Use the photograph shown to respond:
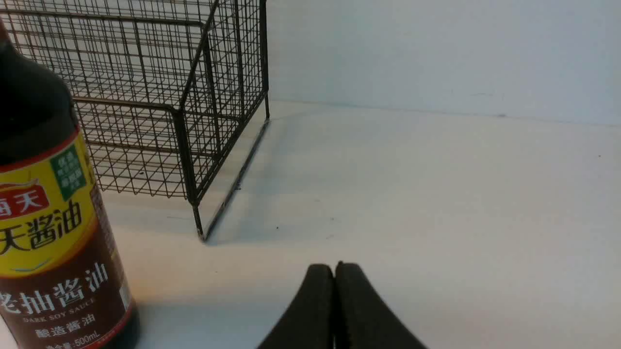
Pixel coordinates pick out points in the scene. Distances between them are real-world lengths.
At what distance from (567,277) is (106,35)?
584 millimetres

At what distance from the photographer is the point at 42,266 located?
198mm

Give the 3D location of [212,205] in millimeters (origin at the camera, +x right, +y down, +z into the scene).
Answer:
(-99, 22, 407)

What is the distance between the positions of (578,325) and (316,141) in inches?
12.32

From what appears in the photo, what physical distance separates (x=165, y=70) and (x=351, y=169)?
306mm

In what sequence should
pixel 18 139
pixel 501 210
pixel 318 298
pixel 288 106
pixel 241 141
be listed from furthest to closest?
pixel 288 106
pixel 241 141
pixel 501 210
pixel 18 139
pixel 318 298

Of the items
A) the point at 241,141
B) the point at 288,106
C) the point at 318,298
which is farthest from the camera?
the point at 288,106

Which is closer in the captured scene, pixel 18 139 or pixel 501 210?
pixel 18 139

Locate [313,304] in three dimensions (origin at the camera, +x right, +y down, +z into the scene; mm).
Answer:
(-1, 25, 92)

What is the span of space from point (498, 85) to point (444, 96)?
6.6 centimetres

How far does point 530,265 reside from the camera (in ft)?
1.153

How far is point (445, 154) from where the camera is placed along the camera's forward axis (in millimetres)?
494

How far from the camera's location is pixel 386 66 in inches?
21.85

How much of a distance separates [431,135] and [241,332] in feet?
1.108

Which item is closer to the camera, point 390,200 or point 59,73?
point 390,200

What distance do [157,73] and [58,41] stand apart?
134mm

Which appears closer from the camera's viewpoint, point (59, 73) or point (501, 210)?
point (501, 210)

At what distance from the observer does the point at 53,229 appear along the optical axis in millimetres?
195

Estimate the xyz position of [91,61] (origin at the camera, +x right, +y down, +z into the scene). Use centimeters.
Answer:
(-30.6, -16.3, 59.4)

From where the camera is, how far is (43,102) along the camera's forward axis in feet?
0.590

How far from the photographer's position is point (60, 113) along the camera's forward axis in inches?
7.31

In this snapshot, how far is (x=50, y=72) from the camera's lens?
0.195 m

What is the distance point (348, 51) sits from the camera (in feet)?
1.807
